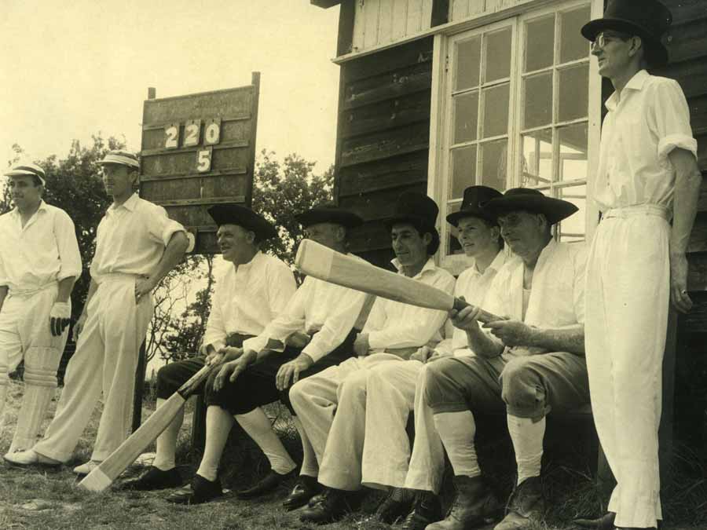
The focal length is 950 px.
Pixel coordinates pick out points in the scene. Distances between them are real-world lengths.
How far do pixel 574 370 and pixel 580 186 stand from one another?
1816 millimetres

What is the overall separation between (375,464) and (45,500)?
1943 mm

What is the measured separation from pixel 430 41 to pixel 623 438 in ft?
12.6

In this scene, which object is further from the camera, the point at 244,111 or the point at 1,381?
the point at 244,111

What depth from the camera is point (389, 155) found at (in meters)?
6.79

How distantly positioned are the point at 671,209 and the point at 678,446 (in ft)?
4.92

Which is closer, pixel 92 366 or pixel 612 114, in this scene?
pixel 612 114

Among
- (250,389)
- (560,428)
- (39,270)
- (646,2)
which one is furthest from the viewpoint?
(39,270)

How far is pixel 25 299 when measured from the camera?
6.67m

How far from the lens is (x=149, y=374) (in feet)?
48.3

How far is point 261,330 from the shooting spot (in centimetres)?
605

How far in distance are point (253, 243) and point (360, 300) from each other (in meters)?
1.04

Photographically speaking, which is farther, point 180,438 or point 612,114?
point 180,438

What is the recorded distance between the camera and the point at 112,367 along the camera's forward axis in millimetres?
6336

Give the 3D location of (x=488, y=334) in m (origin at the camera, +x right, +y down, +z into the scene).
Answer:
(0.63, 0.32, 4.40)

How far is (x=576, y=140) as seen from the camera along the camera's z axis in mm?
5812

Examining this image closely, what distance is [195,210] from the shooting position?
7820 mm

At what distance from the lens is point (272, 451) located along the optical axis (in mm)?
5531

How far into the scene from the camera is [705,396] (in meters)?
4.82

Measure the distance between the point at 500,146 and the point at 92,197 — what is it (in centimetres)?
1306

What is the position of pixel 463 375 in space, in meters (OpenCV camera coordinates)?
(0.50, 0.50, 4.28)

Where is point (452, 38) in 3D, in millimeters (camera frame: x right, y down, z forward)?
(683, -1572, 6555)

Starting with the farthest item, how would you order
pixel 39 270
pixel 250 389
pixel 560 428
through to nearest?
pixel 39 270 > pixel 250 389 > pixel 560 428
